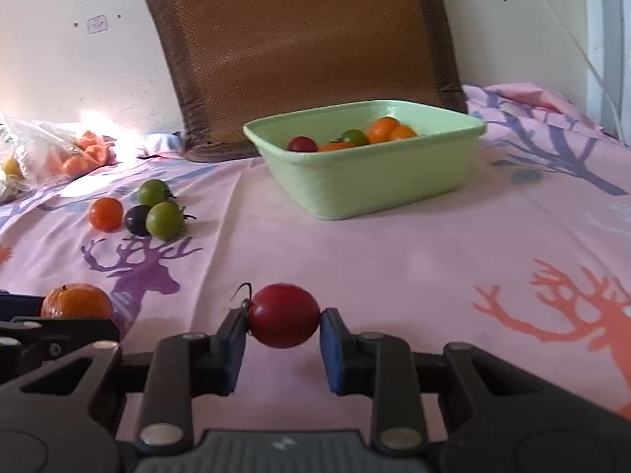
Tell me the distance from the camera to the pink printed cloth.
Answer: 19.5 cm
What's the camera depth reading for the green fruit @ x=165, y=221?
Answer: 28.5 cm
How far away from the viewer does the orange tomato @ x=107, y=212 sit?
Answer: 31.9 cm
